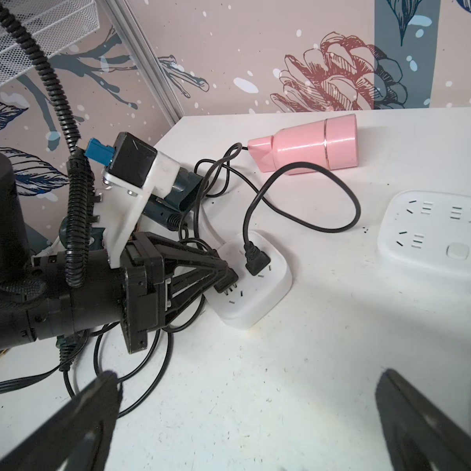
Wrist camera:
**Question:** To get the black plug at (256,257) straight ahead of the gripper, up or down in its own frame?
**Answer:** For pointing at the black plug at (256,257), the required vertical shift in the gripper frame is down.

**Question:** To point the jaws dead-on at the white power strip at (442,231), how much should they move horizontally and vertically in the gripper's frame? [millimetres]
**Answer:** Move the gripper 187 mm right and 26 mm down.

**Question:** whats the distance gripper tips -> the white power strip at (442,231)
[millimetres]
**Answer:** The gap is 254 mm.

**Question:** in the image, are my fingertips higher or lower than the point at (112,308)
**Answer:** The fingertips are lower in the image.

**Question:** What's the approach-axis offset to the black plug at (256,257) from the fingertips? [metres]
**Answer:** 0.195 m forward.

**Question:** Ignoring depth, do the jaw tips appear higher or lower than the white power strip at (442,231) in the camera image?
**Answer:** In the camera image, the jaw tips appear lower than the white power strip at (442,231).

